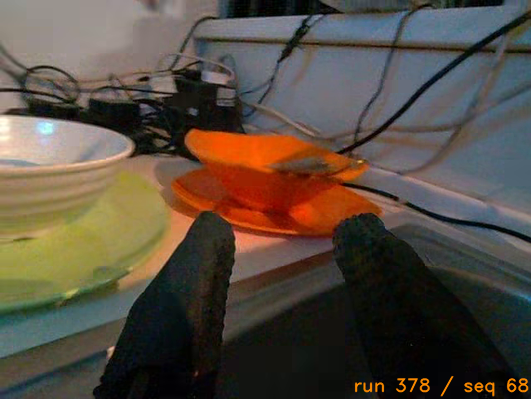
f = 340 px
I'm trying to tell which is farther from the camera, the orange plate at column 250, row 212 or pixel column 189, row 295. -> the orange plate at column 250, row 212
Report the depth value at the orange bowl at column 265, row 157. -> approximately 44.5 centimeters
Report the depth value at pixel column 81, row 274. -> approximately 20.9 centimeters
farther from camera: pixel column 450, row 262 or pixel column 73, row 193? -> pixel column 450, row 262
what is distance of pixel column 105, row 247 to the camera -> approximately 24.2 centimeters
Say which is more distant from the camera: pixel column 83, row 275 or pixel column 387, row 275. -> pixel column 83, row 275
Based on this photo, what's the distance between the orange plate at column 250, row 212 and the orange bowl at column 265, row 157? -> approximately 12.2 centimeters
